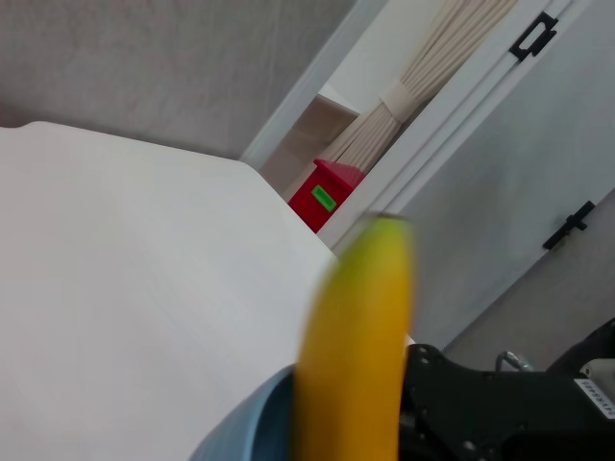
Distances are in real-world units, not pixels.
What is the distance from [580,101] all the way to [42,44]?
138.4 cm

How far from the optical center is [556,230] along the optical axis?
5.724 feet

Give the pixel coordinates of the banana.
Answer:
[355,356]

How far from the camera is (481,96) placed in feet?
4.643

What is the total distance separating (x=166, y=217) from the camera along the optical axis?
50.4 cm

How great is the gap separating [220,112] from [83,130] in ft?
0.583

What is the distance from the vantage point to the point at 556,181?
162.5cm

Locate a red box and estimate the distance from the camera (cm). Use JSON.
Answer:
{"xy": [327, 192], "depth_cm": 170.3}

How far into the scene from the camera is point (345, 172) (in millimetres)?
1781

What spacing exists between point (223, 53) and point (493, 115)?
988mm

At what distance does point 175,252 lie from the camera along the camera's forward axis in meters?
0.471

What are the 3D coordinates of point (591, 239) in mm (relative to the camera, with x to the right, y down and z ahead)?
(841, 19, 1714)

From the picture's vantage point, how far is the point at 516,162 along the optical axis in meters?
1.521

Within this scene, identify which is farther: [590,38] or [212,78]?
[590,38]

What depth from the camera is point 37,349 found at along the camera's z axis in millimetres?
307

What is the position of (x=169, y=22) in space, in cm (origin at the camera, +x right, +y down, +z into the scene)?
(-11.1, -17.9, 50.0)

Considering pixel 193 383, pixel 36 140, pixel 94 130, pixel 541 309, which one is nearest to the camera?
pixel 193 383

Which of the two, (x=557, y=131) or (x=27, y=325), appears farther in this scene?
(x=557, y=131)

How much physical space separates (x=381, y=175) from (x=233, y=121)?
88.7 centimetres
